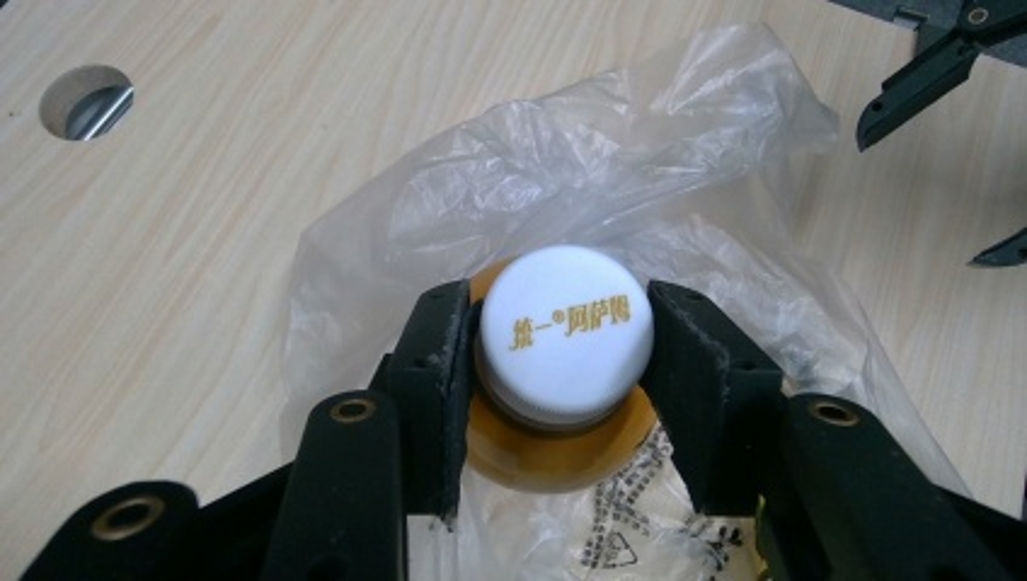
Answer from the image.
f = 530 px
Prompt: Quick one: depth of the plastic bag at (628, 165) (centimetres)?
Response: Estimated at 23.9 centimetres.

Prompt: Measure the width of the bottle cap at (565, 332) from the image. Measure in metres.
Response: 0.030 metres, roughly.

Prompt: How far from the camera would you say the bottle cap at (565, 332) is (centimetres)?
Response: Its depth is about 9.1 centimetres.

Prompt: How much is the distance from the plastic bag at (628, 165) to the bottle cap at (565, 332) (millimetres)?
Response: I'd say 167 millimetres.

